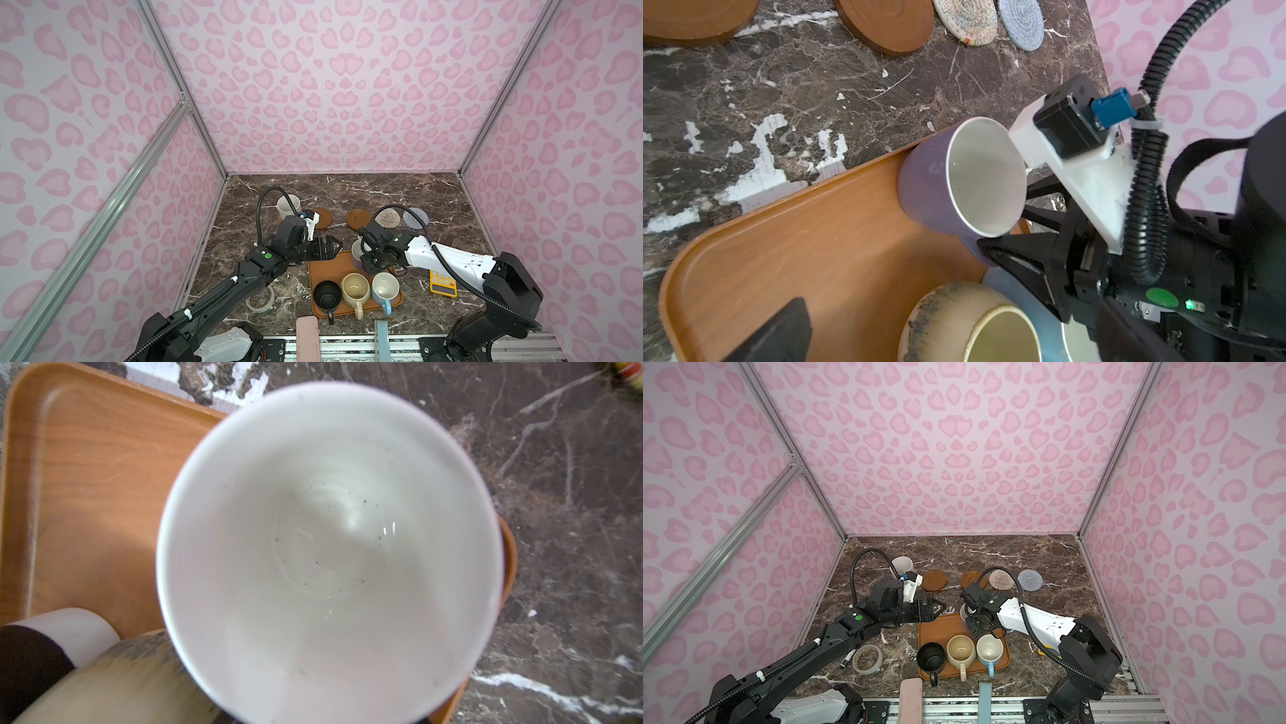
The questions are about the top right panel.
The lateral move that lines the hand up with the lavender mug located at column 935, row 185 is 0.3 inches left.
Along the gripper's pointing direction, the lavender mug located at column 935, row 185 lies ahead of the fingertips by 4.7 inches.
